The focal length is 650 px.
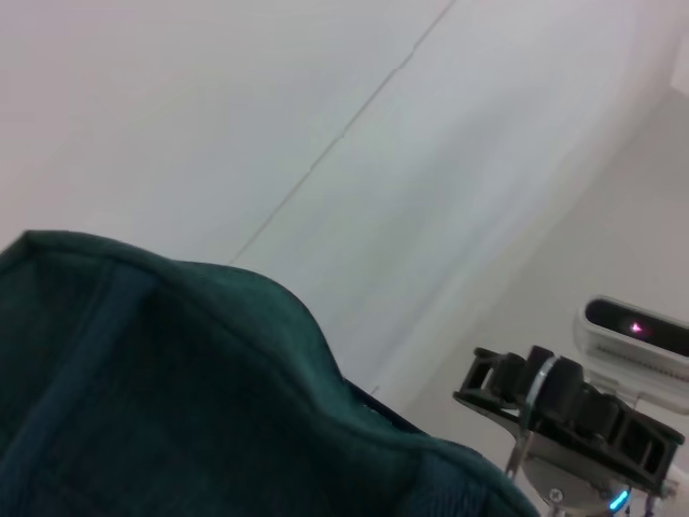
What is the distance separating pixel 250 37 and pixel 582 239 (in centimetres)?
130.4

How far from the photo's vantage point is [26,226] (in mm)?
461

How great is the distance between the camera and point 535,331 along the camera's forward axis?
5.182ft

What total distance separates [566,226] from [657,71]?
1.312 ft

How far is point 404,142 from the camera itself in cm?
76.9

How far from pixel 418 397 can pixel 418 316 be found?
431mm

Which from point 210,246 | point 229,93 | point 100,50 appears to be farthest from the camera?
point 210,246

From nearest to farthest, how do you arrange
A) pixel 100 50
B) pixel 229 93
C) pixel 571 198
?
pixel 100 50 < pixel 229 93 < pixel 571 198

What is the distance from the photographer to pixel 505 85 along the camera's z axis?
87.7cm

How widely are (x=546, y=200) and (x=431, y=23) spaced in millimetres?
823

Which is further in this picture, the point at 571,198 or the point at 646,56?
the point at 571,198

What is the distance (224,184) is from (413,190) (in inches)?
13.65

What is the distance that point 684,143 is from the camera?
1.624m

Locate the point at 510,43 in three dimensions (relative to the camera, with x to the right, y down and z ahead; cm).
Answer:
(21.3, -26.9, 81.6)

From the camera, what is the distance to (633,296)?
5.118ft

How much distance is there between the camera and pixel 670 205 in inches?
62.79

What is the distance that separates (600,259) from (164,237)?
129.1 cm

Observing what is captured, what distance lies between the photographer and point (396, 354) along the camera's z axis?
1252 millimetres

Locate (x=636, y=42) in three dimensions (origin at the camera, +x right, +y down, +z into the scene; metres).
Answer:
(0.540, -0.396, 1.197)

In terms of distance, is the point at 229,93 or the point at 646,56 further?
the point at 646,56

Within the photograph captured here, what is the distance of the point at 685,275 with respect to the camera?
5.082 ft

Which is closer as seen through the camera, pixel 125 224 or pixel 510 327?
pixel 125 224

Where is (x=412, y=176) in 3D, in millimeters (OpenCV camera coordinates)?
(96, -109, 838)
